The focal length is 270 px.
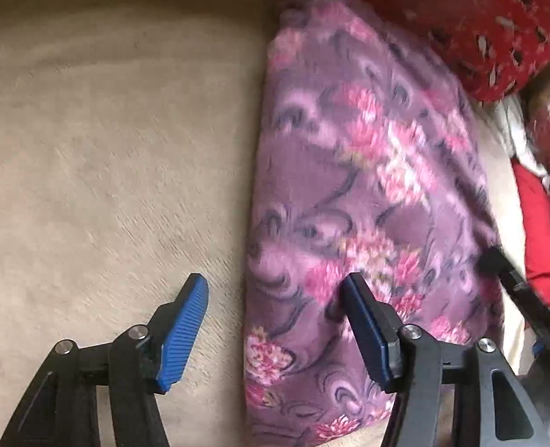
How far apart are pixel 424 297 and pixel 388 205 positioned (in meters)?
0.07

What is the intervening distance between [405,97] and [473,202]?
0.322 feet

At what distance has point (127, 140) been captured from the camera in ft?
0.42

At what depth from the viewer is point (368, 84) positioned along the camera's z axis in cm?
14.1

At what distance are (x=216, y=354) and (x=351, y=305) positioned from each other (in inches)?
2.80

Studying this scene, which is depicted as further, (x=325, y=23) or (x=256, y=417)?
(x=325, y=23)

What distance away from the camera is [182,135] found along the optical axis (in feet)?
0.46

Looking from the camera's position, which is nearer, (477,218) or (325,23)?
(325,23)

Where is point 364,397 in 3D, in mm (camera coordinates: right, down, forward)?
(44, 89, 113)

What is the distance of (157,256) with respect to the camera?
0.12m

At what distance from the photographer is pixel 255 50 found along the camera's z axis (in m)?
0.17

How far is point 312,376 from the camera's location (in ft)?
0.36

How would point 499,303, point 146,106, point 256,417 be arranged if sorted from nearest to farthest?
point 256,417, point 146,106, point 499,303

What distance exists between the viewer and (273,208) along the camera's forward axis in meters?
0.12

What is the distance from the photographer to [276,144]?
0.418 ft

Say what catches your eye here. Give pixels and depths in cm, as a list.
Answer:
- purple floral garment [360, 200]: 12.8 cm
- beige blanket [89, 139]: 11.9 cm

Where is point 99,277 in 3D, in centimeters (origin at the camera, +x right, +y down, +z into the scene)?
(-8.3, 2.7, 11.0)

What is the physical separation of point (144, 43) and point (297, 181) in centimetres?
14.2
